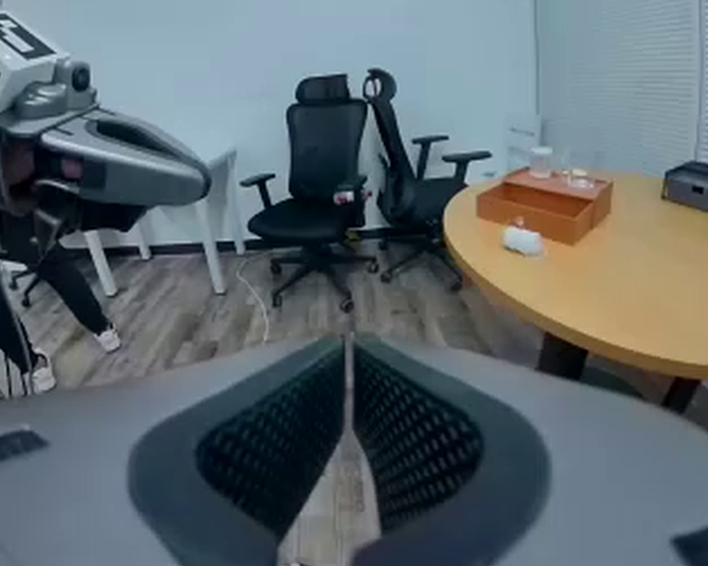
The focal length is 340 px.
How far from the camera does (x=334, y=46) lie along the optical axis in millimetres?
1710

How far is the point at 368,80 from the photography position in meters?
1.503

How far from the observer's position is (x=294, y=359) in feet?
0.332

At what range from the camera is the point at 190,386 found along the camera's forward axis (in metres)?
0.078

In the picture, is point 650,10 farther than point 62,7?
No

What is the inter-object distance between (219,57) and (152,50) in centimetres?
50.3

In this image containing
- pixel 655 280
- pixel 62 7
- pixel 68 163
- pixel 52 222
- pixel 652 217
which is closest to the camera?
pixel 68 163

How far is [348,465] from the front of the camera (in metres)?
1.077

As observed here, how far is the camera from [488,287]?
56.2cm

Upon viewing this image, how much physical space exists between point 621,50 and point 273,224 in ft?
5.934

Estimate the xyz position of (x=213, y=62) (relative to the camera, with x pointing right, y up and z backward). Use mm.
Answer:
(-920, 1337, -1740)

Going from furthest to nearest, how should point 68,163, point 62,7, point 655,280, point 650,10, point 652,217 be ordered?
point 62,7 → point 650,10 → point 652,217 → point 655,280 → point 68,163

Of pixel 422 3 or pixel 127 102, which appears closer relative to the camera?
pixel 422 3

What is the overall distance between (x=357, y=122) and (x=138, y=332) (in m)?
1.603

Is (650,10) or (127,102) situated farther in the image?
(127,102)

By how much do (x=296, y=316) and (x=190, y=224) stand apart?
116.1 cm

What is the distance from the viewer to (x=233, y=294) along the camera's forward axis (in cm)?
192.9

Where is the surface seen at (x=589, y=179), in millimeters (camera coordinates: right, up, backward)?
(566, 214, -690)

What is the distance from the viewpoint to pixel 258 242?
2.326 m

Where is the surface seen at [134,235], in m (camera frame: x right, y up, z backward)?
(-1.624, 0.265, -2.280)

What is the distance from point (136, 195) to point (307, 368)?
15.9cm

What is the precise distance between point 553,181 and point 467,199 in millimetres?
233

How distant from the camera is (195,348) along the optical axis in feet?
5.092
